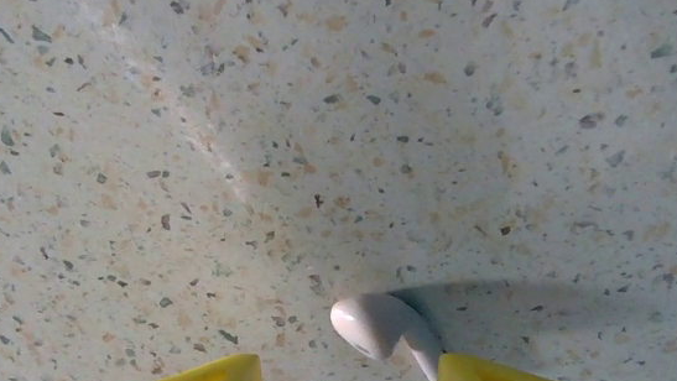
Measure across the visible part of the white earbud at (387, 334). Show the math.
Physical size ≈ 1.4 cm
Edge pixels: (378, 358), (402, 300)
Apparent size = √((402 − 378)² + (358 − 300)²) = 63 px
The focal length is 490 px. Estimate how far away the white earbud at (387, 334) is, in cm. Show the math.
Depth = focal length × physical size ÷ apparent size = 490 × 1.4 ÷ 63 = 10.9 cm
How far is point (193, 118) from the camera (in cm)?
10.1
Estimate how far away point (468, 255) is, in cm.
10.7
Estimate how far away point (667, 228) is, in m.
0.100
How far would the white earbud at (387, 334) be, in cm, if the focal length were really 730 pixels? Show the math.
Depth = focal length × physical size ÷ apparent size = 730 × 1.4 ÷ 63 = 16.2 cm
